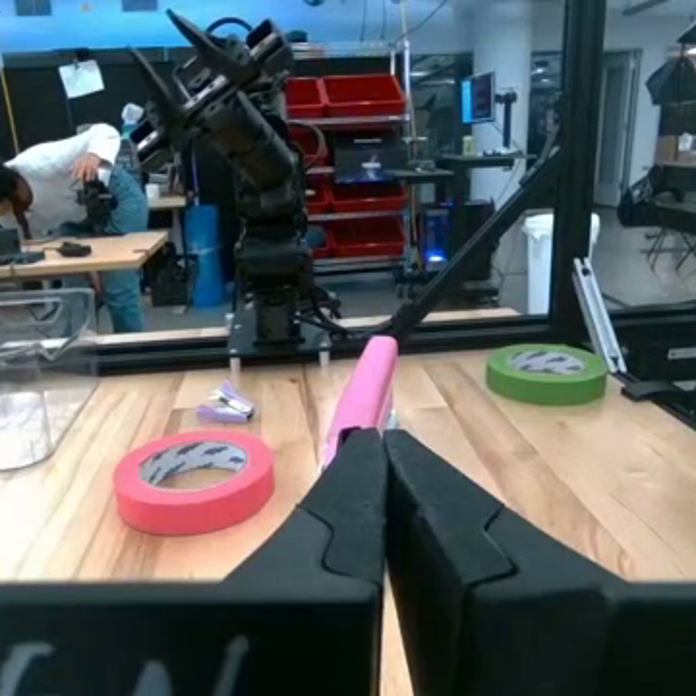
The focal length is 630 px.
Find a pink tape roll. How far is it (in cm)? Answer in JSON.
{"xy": [161, 511], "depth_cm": 43.1}
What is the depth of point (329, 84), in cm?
462.2
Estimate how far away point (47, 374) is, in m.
0.662
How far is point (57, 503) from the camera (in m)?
0.481
